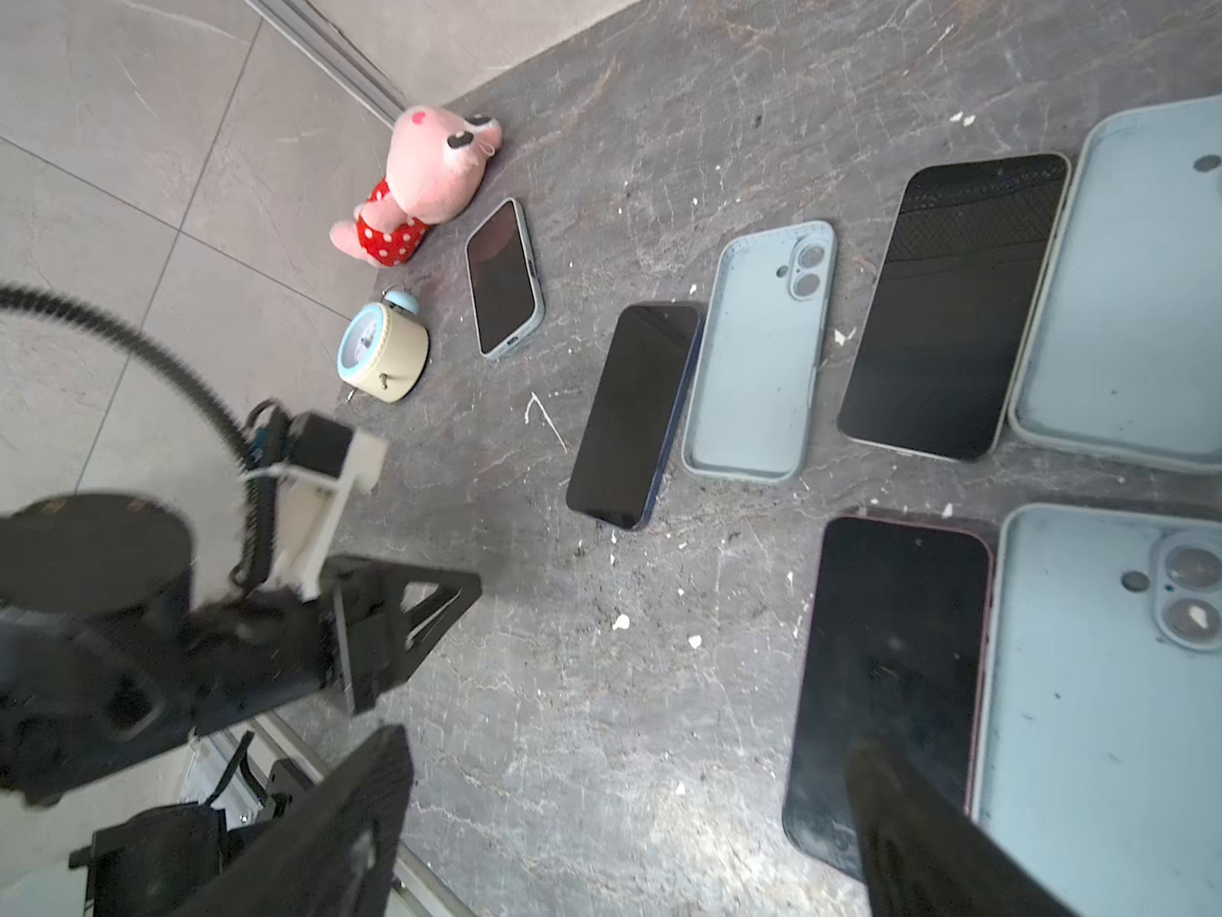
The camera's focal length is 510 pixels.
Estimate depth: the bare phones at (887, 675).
Roughly 23.0cm from the viewpoint.
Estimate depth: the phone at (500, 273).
Roughly 48.0cm from the viewpoint.
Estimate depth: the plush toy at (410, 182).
Roughly 51.2cm from the viewpoint.
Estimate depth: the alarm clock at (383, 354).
Roughly 49.9cm from the viewpoint.
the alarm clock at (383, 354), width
I'd put it at 8.7cm.
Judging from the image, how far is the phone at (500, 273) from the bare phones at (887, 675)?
Roughly 42.7cm in a straight line.
